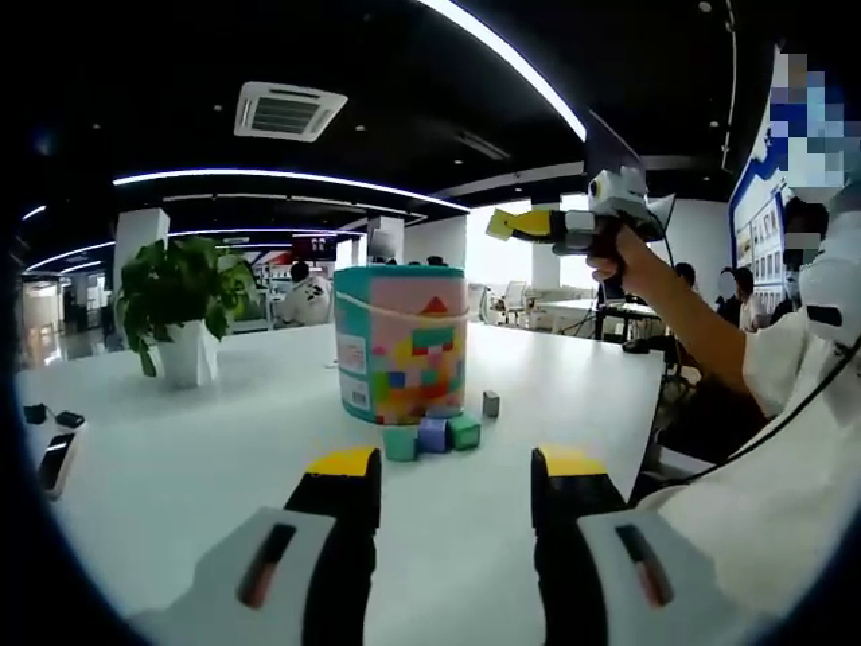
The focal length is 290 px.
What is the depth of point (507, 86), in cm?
203.5
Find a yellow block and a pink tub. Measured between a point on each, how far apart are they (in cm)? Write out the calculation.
Yellow block: pixel (503, 225), depth ≈ 30.3 cm
Pink tub: pixel (402, 345), depth ≈ 33.5 cm
Difference across the image ≈ 17.9 cm
Depth difference = 33.5 − 30.3 = 3.2 cm
Total distance = √(difference across the image² + depth difference²) = √(17.9² + 3.2²) = 18.2 cm
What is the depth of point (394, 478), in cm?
24.5
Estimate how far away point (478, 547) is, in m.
0.16
